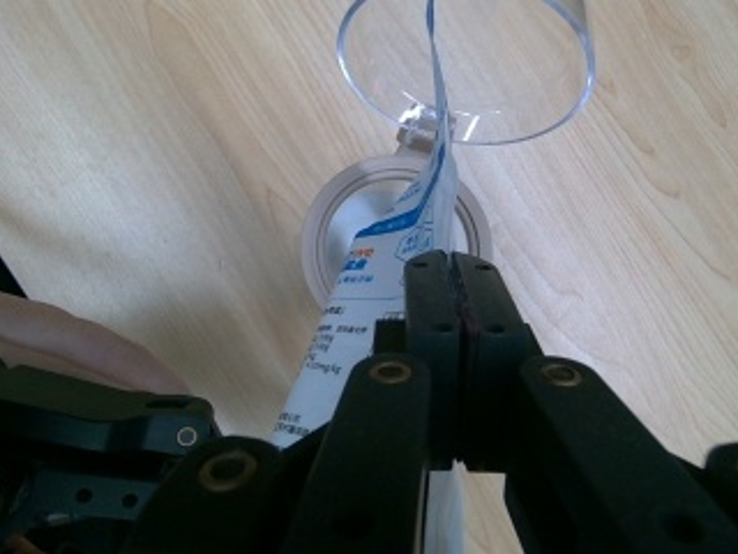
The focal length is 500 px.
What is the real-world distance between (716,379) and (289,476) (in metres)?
0.345

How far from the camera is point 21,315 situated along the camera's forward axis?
6.64 inches

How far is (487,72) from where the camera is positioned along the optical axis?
30.6 cm

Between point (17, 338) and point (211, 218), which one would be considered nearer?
point (17, 338)

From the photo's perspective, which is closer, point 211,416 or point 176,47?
point 211,416

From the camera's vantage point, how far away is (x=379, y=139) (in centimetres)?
29.9

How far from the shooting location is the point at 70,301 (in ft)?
0.928

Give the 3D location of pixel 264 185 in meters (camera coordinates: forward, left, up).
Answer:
(0.293, 0.060, 0.052)

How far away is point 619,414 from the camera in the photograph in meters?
0.063

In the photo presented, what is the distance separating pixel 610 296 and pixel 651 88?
14.0 cm

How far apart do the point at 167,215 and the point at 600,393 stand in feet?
0.881

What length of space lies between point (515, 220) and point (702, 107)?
0.503 ft

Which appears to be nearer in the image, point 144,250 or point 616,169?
point 144,250

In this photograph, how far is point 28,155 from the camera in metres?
0.284

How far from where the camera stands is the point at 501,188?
30.3 centimetres

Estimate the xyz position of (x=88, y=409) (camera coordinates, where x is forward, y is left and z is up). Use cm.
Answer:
(12.5, 6.7, -3.2)

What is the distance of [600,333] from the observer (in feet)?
0.999
